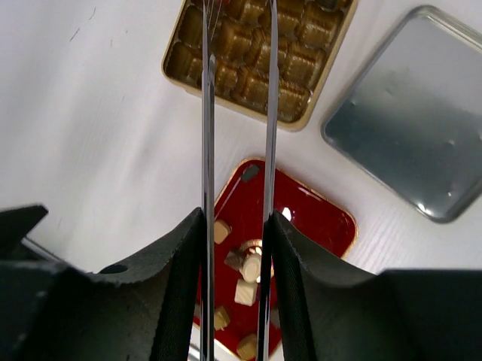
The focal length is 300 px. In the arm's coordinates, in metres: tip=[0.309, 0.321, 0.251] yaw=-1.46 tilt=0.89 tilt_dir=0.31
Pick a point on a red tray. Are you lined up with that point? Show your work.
Red tray: pixel (325, 223)
Spot straight below the gripper: (282, 192)
Gap right in the picture ~ 0.053 m
Gap up in the picture ~ -0.037 m
Picture right, in the arm's axes = (cos(yaw), sin(yaw)) = (cos(-1.46), sin(-1.46)) = (0.111, -0.994)
Picture up, in the arm's axes = (-sin(yaw), cos(yaw)) = (0.994, 0.111)
Move = gap right * picture right + gap up * picture up = 0.053 * (0.111, -0.994) + (-0.037) * (0.994, 0.111) = (-0.031, -0.057) m
New position = tip + move = (0.309, 0.321) + (-0.031, -0.057) = (0.278, 0.264) m
Distance to move = sqrt((-0.031)**2 + (-0.057)**2) = 0.065 m
Lined up (within 0.02 m)? 0.065 >= 0.02, so no
